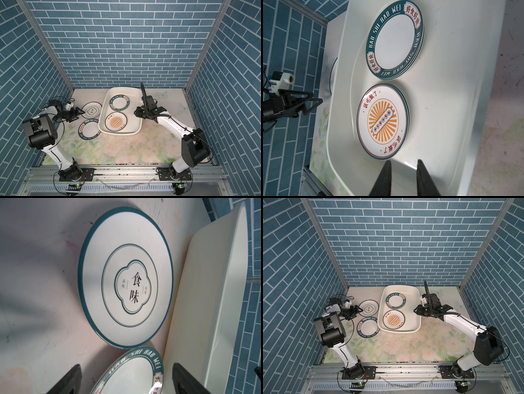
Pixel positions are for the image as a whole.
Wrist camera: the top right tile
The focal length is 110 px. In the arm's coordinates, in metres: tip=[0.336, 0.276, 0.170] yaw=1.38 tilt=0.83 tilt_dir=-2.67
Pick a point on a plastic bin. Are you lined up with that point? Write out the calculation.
Plastic bin: pixel (454, 101)
Where the gripper would land if it went straight down: (443, 140)
Error right in the picture ≈ 0.026 m
Error up in the picture ≈ 0.068 m
Picture right, in the arm's axes = (cos(yaw), sin(yaw)) = (cos(1.38), sin(1.38)) = (0.190, 0.982)
Picture up, in the arm's axes = (-sin(yaw), cos(yaw)) = (-0.982, 0.190)
Move = error right · picture right + error up · picture up = 0.026 · (0.190, 0.982) + 0.068 · (-0.982, 0.190) = (-0.062, 0.038) m
Target = tip + move = (0.336, 0.276) + (-0.062, 0.038) = (0.274, 0.314) m
Length of the move = √((-0.062)² + 0.038²) = 0.073 m
Lined up (within 0.02 m)? 0.073 ≥ 0.02, so no
